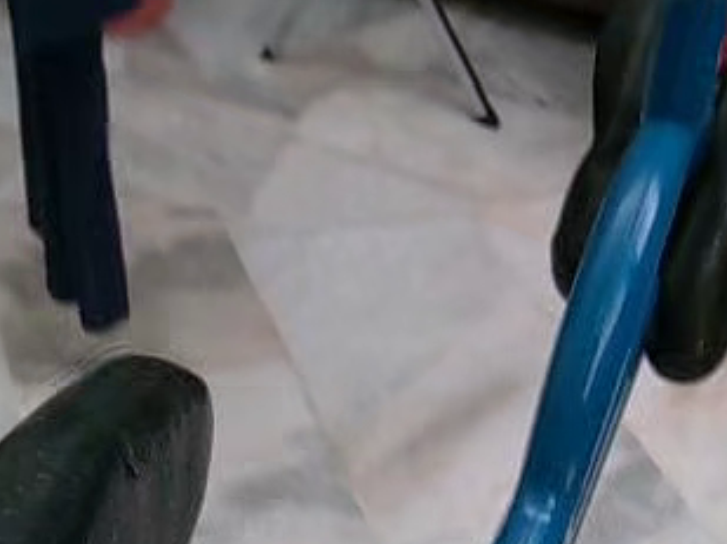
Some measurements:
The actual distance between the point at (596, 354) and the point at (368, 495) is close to 36.3 inches.
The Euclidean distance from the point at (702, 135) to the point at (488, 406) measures 38.2 inches.
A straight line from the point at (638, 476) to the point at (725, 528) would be 4.3 inches long.
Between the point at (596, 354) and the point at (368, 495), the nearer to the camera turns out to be the point at (596, 354).
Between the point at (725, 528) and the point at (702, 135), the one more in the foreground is the point at (702, 135).
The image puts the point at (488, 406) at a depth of 43.7 inches.
